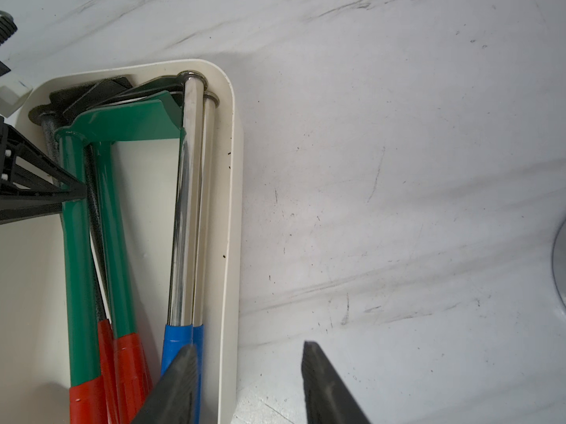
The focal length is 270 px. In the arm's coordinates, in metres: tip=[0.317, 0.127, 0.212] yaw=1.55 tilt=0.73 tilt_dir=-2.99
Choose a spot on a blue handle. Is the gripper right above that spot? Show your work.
Blue handle: pixel (178, 335)
Where the gripper would land: (278, 308)
Offset right in the image: about -0.087 m
Offset up in the image: about -0.019 m
Image right, in the arm's axes = (cos(yaw), sin(yaw)) = (cos(1.55), sin(1.55)) = (0.021, 1.000)
Image up, in the arm's axes = (-sin(yaw), cos(yaw)) = (-1.000, 0.021)
Move = offset right * image right + offset up * image up = -0.087 * (0.021, 1.000) + (-0.019) * (-1.000, 0.021) = (0.017, -0.087) m
New position = tip + move = (0.317, 0.127) + (0.017, -0.087) = (0.334, 0.040) m
Length of the move = sqrt(0.017^2 + (-0.087)^2) = 0.089 m
Lined up (within 0.02 m)? 0.089 >= 0.02, so no
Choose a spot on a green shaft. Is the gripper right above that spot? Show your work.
Green shaft: pixel (115, 250)
Where the gripper would land: (278, 308)
Offset right in the image: about -0.173 m
Offset up in the image: about 0.055 m
Image right, in the arm's axes = (cos(yaw), sin(yaw)) = (cos(1.55), sin(1.55)) = (0.021, 1.000)
Image up, in the arm's axes = (-sin(yaw), cos(yaw)) = (-1.000, 0.021)
Move = offset right * image right + offset up * image up = -0.173 * (0.021, 1.000) + 0.055 * (-1.000, 0.021) = (-0.059, -0.172) m
New position = tip + move = (0.317, 0.127) + (-0.059, -0.172) = (0.258, -0.045) m
Length of the move = sqrt((-0.059)^2 + (-0.172)^2) = 0.182 m
Lined up (within 0.02 m)? 0.182 >= 0.02, so no
